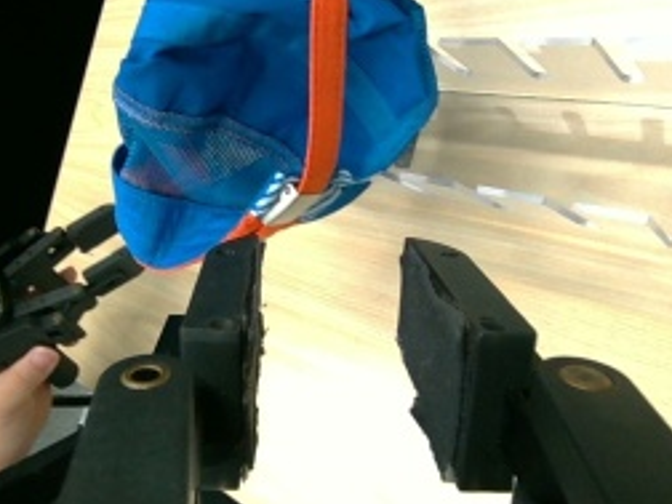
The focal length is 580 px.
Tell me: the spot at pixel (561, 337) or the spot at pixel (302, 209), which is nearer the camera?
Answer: The spot at pixel (302, 209)
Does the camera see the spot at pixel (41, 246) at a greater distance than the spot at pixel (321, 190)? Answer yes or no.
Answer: Yes
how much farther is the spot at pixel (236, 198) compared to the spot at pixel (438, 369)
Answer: About 12.5 centimetres
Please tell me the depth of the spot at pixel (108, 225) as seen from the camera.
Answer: About 40.2 centimetres
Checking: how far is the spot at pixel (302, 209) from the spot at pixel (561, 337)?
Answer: About 14.6 centimetres
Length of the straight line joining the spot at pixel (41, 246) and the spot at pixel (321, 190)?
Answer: About 27.2 centimetres
